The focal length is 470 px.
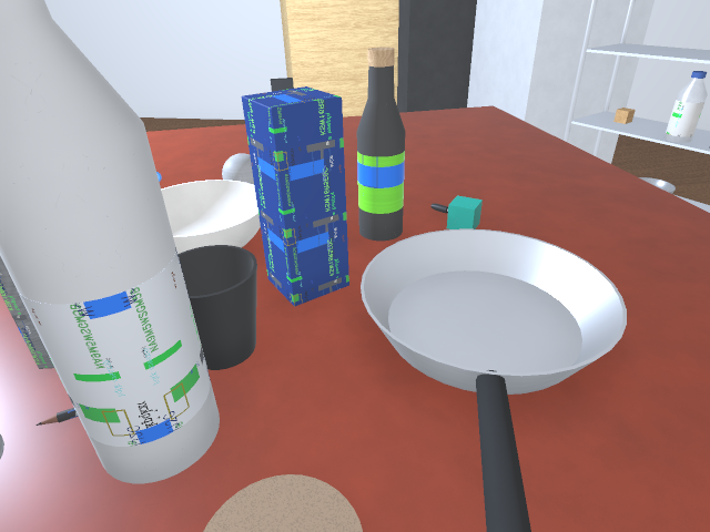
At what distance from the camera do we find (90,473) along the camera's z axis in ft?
1.10

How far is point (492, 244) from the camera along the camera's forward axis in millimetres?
541

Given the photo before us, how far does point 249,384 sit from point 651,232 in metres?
0.56

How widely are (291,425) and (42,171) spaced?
24.7 centimetres

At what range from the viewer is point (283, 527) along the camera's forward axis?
294mm

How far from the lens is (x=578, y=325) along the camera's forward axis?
17.95 inches

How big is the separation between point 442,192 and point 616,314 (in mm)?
394

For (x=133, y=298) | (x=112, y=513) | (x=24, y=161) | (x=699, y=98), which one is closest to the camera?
(x=24, y=161)

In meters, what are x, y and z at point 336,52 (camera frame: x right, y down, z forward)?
(-0.095, -1.103, 2.413)

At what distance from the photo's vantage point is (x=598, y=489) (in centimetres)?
31.4

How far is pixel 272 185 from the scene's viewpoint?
0.45 metres

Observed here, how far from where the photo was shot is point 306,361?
0.43m

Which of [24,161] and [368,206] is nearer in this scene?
[24,161]

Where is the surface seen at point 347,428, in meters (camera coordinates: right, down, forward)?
(-0.006, 0.126, 0.363)

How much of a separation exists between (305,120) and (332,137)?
0.03 m

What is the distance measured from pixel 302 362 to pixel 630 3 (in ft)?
4.99

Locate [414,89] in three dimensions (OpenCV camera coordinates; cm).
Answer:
(30.3, -90.5, 239.0)

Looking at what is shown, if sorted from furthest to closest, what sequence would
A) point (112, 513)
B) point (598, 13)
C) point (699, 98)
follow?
1. point (598, 13)
2. point (699, 98)
3. point (112, 513)

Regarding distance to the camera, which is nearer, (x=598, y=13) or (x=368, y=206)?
(x=368, y=206)

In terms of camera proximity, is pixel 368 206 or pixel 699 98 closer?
pixel 368 206

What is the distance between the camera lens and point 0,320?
495 millimetres

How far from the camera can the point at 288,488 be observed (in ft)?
1.04

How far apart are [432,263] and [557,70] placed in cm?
169.8
